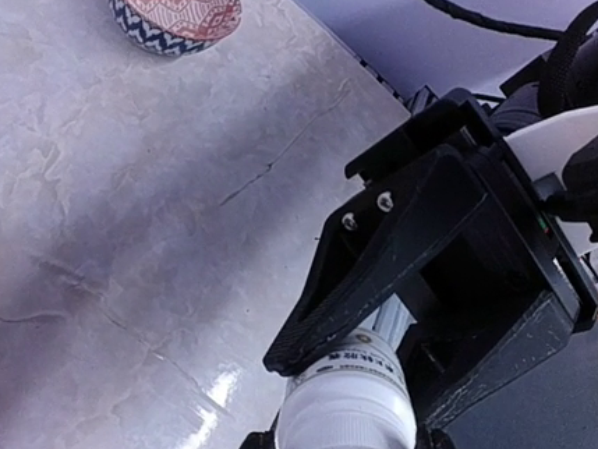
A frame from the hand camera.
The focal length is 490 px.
[request] Distance of the spot at pixel (x=353, y=285) from the lens? Tell me briefly.
[reply] About 127 mm from the camera.
[request] What is the direct line distance between the spot at pixel (x=324, y=168) and the spot at pixel (x=64, y=276)? Tell me briefly.
[reply] Close to 251 mm.
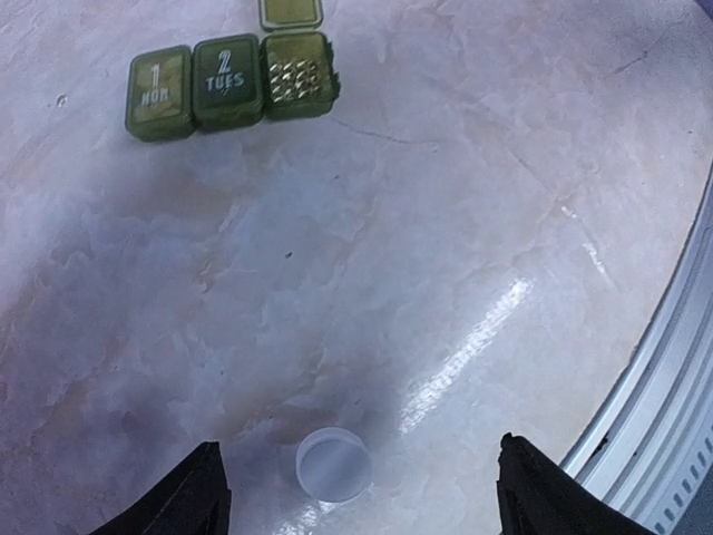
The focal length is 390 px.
[request] Distance of the spot at pixel (x=97, y=79) from the lens? Tell me briefly.
[reply] About 155 mm from the camera.
[request] What is the direct line distance between the spot at pixel (x=527, y=446) and the spot at pixel (x=137, y=395)? Tell me briefly.
[reply] Close to 143 mm.
